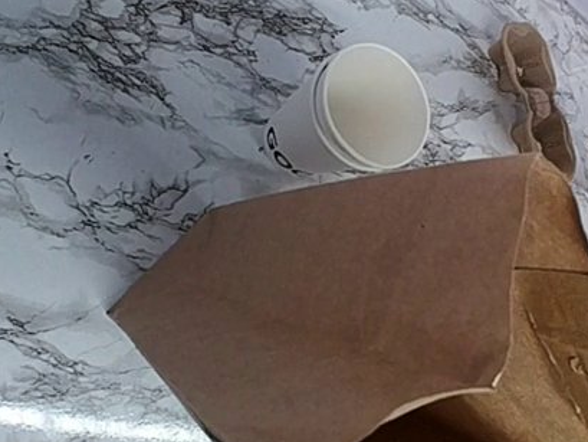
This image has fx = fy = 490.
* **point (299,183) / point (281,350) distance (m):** 0.282
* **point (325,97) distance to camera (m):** 0.296
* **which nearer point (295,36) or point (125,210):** point (125,210)
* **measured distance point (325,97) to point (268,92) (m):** 0.135
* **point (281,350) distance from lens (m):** 0.156
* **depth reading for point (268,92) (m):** 0.419
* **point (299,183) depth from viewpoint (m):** 0.427
